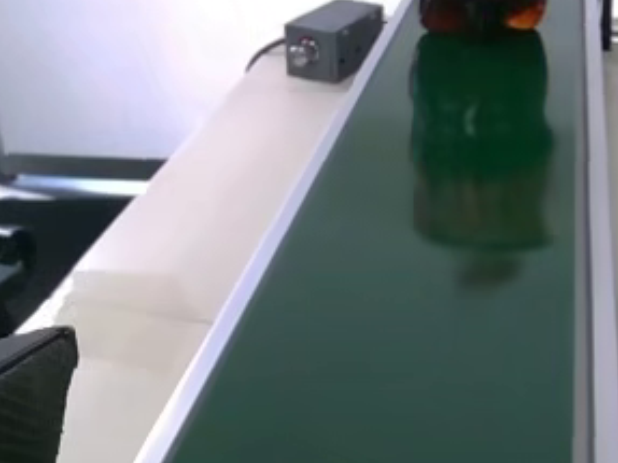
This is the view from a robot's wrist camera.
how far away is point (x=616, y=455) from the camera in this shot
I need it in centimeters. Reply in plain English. Around 16.3 centimetres.
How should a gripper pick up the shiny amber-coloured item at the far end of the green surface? Grip it gently but firmly around its sides and lift it slowly so it doesn't slip or tip.
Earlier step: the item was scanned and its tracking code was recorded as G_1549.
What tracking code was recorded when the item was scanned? G_1549
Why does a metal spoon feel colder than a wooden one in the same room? Metal conducts heat away from your hand faster than wood does.
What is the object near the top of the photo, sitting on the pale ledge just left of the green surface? A small grey box with a cable
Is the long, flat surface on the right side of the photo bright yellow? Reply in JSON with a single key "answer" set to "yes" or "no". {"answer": "no"}
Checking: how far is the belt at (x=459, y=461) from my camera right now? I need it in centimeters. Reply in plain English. It's about 16.5 centimetres away.
